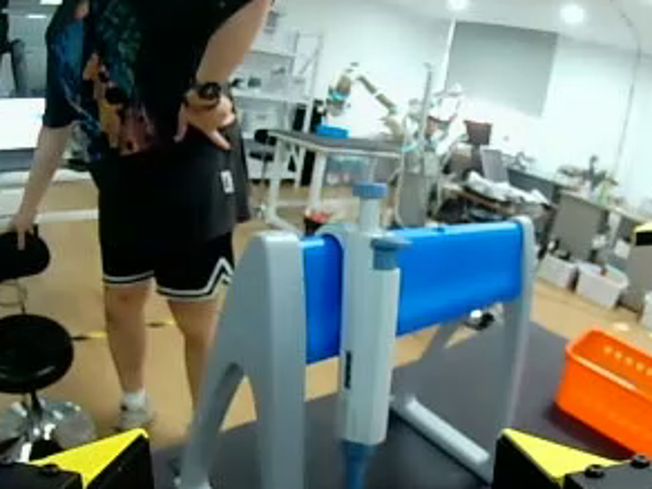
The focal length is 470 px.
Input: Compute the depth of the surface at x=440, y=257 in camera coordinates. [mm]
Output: 328 mm
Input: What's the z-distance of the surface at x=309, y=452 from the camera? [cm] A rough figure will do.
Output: 46 cm
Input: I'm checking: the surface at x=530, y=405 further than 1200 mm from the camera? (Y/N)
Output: N
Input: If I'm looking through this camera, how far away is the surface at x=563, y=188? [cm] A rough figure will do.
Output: 387 cm
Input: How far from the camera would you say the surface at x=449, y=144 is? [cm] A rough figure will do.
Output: 332 cm
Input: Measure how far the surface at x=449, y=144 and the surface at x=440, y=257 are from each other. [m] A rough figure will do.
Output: 3.19 m
